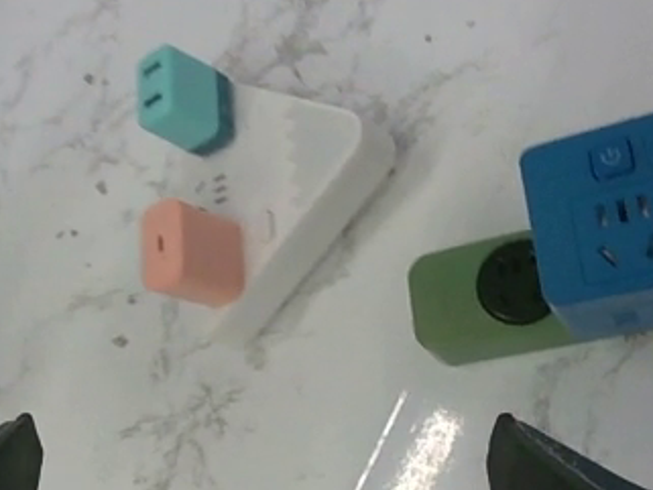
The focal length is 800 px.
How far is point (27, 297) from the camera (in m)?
0.509
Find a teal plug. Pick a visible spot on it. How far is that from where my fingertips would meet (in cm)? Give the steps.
Where the fingertips would meet: pixel (262, 440), depth ≈ 14.9 cm
Teal plug: pixel (180, 96), depth ≈ 38.5 cm
Forward = object depth − fingertip depth = 38.5 − 14.9 = 23.6 cm
Right of the fingertips ≈ -4.3 cm
Down from the fingertips ≈ -13.3 cm
Total distance = √(forward² + right² + down²) = √(23.6² + (-4.3)² + (-13.3)²) = 27.4 cm
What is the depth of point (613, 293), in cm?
25.5
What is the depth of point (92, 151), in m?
0.512
